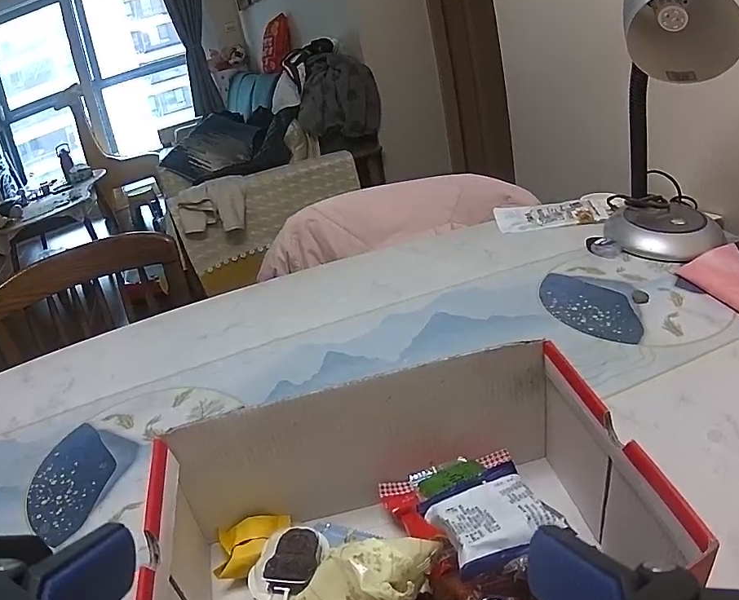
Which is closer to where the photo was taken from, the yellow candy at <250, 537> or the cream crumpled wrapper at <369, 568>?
the cream crumpled wrapper
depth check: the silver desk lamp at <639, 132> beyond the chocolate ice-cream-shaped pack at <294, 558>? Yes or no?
yes
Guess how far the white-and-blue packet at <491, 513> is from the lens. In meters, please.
0.310 m
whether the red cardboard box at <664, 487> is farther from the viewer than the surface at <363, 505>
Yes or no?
no
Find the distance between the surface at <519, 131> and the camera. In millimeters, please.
1386 mm
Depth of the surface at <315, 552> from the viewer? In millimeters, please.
368 mm
